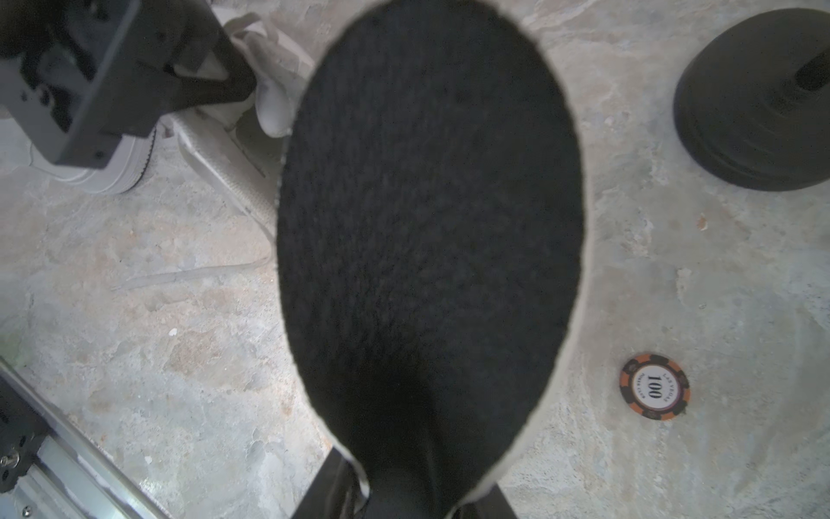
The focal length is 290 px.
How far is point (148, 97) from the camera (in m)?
0.11
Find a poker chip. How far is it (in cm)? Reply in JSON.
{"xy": [655, 392], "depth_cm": 19.8}
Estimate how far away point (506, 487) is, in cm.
21.0
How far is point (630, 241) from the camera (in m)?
0.21
